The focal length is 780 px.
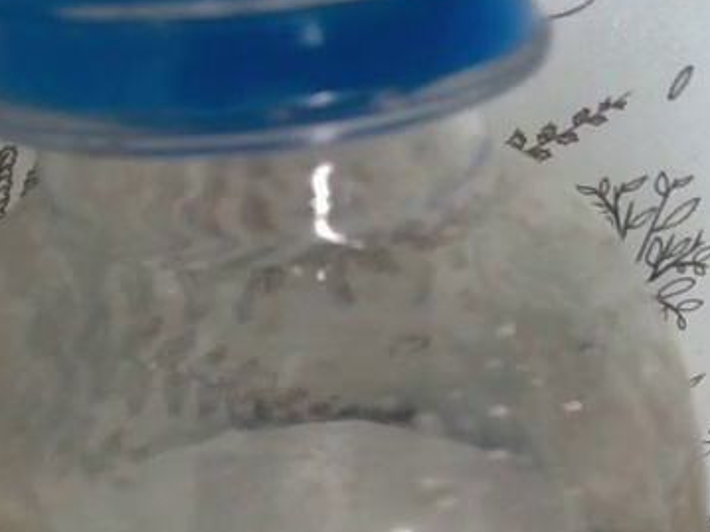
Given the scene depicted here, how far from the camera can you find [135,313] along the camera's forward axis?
70 mm

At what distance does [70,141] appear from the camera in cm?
7.1

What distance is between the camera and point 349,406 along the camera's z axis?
63 millimetres

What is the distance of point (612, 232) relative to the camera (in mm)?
86

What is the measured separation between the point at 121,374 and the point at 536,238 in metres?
0.044

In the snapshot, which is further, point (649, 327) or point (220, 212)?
point (649, 327)

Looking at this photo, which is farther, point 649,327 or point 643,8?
point 649,327

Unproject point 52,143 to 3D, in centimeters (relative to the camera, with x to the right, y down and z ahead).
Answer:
(-2.8, -1.2, 7.1)

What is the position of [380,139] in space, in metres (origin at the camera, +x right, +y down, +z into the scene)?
(0.002, -0.012, 0.073)

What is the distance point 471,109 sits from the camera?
7.6 cm

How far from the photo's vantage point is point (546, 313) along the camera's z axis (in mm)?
80

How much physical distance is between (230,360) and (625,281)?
48 mm

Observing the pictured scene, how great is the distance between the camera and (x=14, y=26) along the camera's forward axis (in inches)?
2.53

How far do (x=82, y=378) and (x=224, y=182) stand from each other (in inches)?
0.86

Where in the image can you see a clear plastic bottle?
[311, 440]

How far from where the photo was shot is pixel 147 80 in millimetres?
66

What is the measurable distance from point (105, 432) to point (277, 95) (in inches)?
1.26
